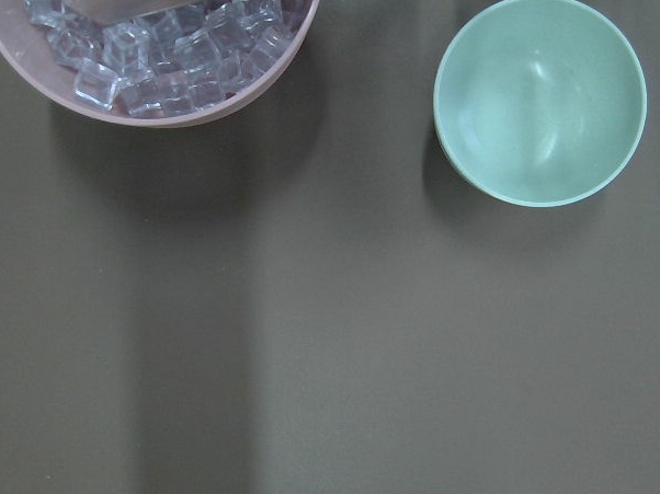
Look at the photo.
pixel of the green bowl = (541, 101)
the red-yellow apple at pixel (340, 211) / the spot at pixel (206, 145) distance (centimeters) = not in this picture
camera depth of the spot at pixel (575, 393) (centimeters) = 37.3
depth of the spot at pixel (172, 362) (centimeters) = 36.9
